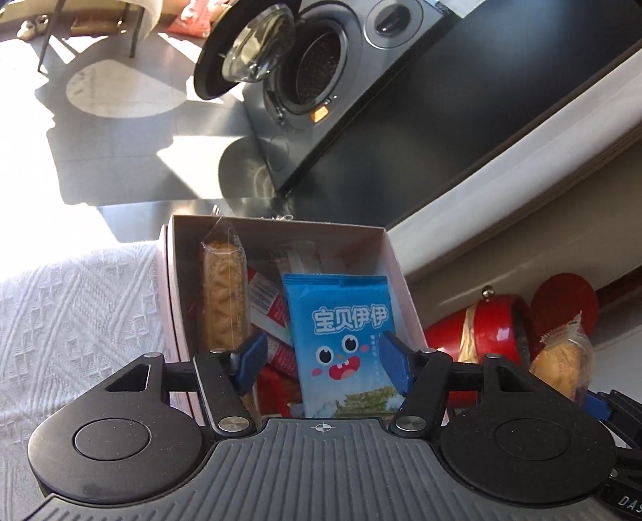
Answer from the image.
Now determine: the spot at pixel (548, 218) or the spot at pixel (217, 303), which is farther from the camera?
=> spot at pixel (548, 218)
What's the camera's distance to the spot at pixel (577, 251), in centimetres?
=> 59.6
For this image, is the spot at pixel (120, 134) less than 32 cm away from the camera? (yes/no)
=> No
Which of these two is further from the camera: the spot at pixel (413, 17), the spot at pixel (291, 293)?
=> spot at pixel (413, 17)
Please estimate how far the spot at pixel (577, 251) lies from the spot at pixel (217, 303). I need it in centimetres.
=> 87.0
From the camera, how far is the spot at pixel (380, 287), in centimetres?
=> 24.2
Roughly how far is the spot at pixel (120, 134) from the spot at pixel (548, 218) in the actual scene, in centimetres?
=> 133.9
